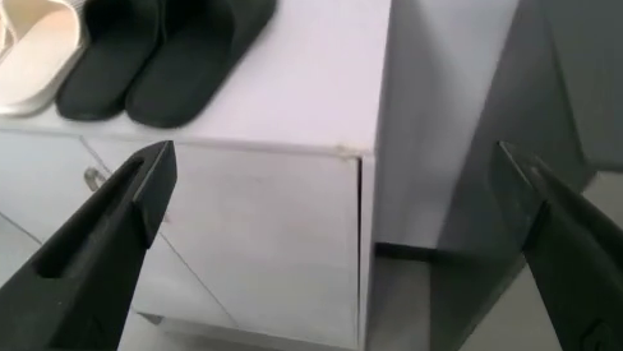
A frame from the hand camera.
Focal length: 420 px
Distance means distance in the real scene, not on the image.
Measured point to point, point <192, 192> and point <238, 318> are 15 inches apart.
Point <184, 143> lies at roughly 13 inches from the camera.
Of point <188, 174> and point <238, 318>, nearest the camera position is point <188, 174>.
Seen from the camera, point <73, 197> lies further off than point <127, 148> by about 3 inches.
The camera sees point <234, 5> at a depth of 15 inches.
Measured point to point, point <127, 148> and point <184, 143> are 2 inches apart.
